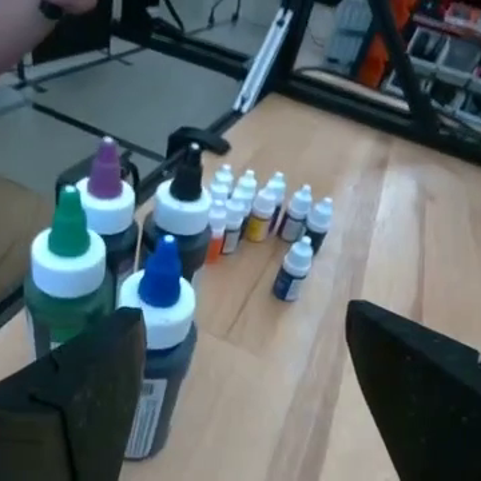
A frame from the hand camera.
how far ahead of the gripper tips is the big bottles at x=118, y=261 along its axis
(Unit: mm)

Close to 89 mm.

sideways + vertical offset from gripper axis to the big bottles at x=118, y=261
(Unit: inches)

The in-plane displacement from the gripper axis to the big bottles at x=118, y=261 amounts to 2.0 in left and 0.9 in down.

